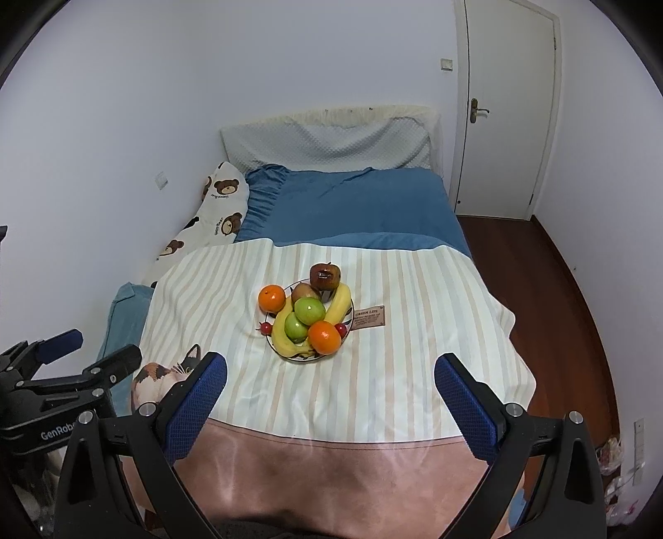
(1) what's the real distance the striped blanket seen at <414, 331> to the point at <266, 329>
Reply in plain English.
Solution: Between the striped blanket seen at <414, 331> and the point at <266, 329>, the distance is 30.2 centimetres.
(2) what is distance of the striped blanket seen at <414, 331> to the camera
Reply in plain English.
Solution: The distance from the camera to the striped blanket seen at <414, 331> comes out to 45.7 centimetres.
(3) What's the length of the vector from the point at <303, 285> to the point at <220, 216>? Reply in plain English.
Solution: Measured in 3D, the distance from the point at <303, 285> to the point at <220, 216> is 104.3 centimetres.
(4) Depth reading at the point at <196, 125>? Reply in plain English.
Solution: From the lens, the point at <196, 125> is about 126.8 centimetres away.
